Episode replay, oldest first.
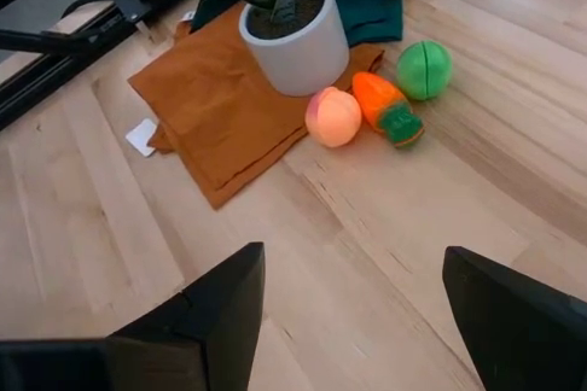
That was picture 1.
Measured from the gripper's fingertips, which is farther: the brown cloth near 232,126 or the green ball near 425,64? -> The brown cloth
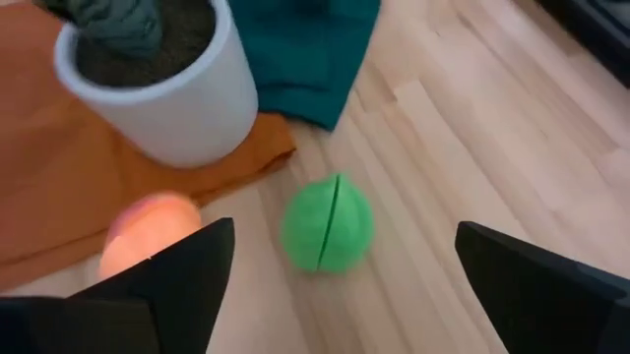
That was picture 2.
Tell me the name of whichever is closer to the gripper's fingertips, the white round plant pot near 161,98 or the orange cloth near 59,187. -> The white round plant pot
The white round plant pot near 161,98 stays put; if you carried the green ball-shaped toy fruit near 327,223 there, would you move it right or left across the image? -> Left
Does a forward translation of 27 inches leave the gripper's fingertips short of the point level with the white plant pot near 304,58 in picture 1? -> No
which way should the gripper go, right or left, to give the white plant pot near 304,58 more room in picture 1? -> Right
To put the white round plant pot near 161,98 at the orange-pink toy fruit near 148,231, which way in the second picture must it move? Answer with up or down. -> Down
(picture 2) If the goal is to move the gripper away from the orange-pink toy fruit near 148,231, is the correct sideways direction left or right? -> Right
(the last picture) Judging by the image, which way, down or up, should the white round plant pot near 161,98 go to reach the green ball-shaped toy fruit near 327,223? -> Down
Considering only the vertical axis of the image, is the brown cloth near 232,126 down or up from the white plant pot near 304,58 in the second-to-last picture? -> Down
